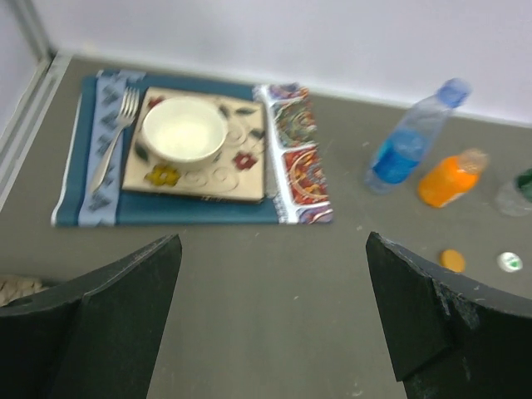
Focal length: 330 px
> Give me the signed offset of the bottle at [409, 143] from the camera along each of the axes x right, y up, z forward, in m.
(0.200, 0.081, 0.464)
